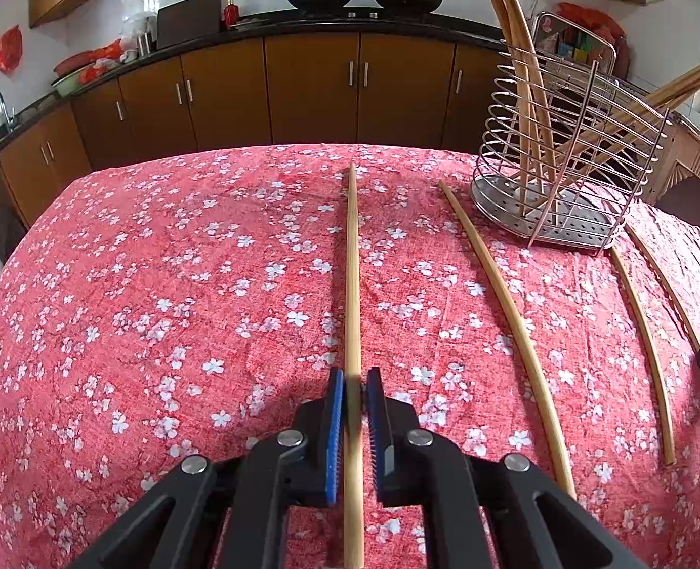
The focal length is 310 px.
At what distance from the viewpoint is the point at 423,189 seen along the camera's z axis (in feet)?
0.767

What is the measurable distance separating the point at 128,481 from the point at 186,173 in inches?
10.42

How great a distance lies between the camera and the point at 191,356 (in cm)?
13.4

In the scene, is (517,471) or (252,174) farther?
(252,174)

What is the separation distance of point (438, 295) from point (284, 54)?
126.6 centimetres

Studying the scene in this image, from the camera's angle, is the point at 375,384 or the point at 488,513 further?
the point at 375,384

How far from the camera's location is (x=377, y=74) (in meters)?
1.042

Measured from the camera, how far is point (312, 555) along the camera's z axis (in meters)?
0.080

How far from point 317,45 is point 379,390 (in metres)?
1.296

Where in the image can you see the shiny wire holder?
(559,163)

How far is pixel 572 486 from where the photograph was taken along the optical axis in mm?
87

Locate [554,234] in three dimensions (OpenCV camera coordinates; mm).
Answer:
(152, -39, 196)

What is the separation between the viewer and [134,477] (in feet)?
0.298

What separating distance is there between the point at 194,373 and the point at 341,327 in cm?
7.4

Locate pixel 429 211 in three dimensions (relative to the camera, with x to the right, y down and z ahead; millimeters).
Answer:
(57, -52, 215)

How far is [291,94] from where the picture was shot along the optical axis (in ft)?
3.646

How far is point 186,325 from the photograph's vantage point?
5.75 inches

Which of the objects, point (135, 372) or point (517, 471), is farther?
point (135, 372)

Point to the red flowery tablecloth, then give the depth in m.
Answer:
[153, 300], 0.156 m
